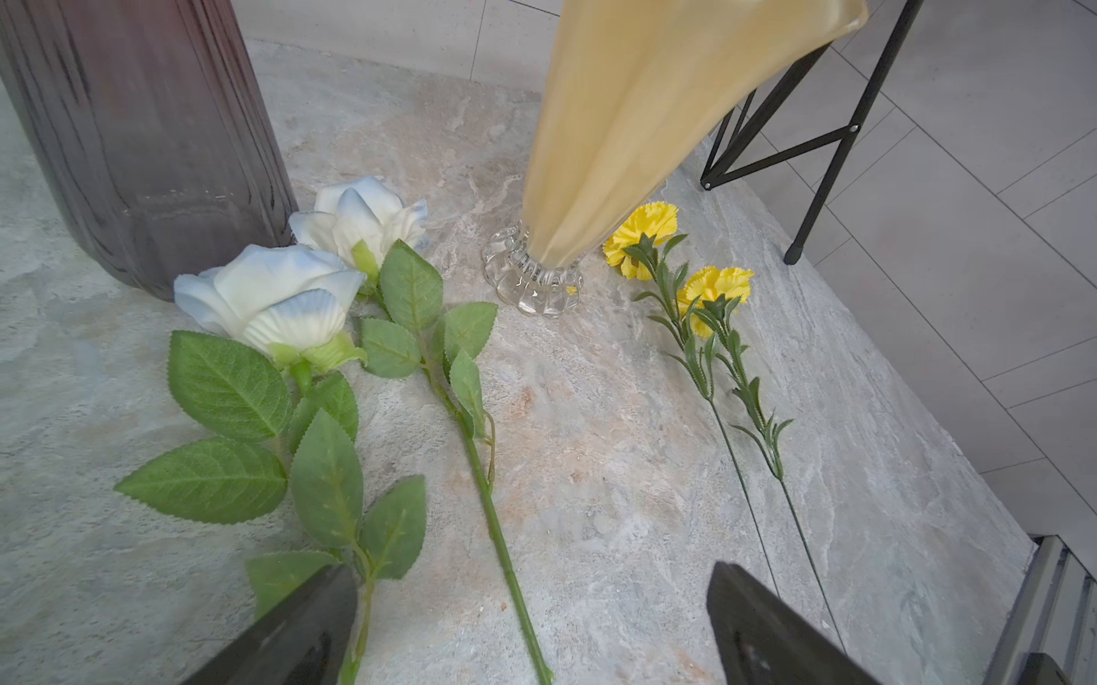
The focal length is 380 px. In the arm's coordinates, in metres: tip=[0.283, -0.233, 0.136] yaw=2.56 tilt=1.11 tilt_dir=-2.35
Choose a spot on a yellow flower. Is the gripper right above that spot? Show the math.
Yellow flower: at (653, 220)
Spot straight below the gripper: (442, 607)
Offset right in the picture ≈ 0.146 m
Offset up in the picture ≈ 0.284 m
Picture right, in the arm's axes = (cos(yaw), sin(yaw)) = (cos(2.56), sin(2.56)) = (-0.836, 0.549)
Picture up, in the arm's axes = (-sin(yaw), cos(yaw)) = (-0.549, -0.836)
Move = offset right * picture right + offset up * picture up = 0.146 * (-0.836, 0.549) + 0.284 * (-0.549, -0.836) = (-0.278, -0.157) m
New position = tip + move = (0.283, -0.233) + (-0.278, -0.157) = (0.005, -0.390) m
Length of the move = sqrt((-0.278)^2 + (-0.157)^2) = 0.319 m
Lined up (within 0.02 m)? 0.319 >= 0.02, so no
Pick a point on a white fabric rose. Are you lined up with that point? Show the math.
White fabric rose: at (276, 301)
Spot straight below the gripper: (442, 607)
Offset right in the picture ≈ -0.102 m
Offset up in the picture ≈ 0.110 m
Picture right, in the arm's axes = (cos(yaw), sin(yaw)) = (cos(2.56), sin(2.56)) = (-0.836, 0.549)
Picture up, in the arm's axes = (-sin(yaw), cos(yaw)) = (-0.549, -0.836)
Move = offset right * picture right + offset up * picture up = -0.102 * (-0.836, 0.549) + 0.110 * (-0.549, -0.836) = (0.025, -0.148) m
New position = tip + move = (0.283, -0.233) + (0.025, -0.148) = (0.308, -0.381) m
Length of the move = sqrt(0.025^2 + (-0.148)^2) = 0.150 m
Lined up (within 0.02 m)? 0.150 >= 0.02, so no
